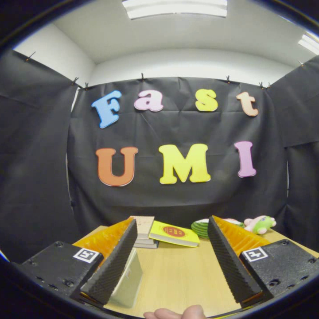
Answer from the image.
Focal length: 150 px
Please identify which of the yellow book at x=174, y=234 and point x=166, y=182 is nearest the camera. the yellow book at x=174, y=234
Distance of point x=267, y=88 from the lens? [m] 1.046 meters
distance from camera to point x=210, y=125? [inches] 42.5 inches
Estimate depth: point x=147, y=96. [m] 1.180 meters
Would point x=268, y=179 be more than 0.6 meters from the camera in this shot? yes
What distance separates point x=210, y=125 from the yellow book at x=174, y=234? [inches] 36.3 inches
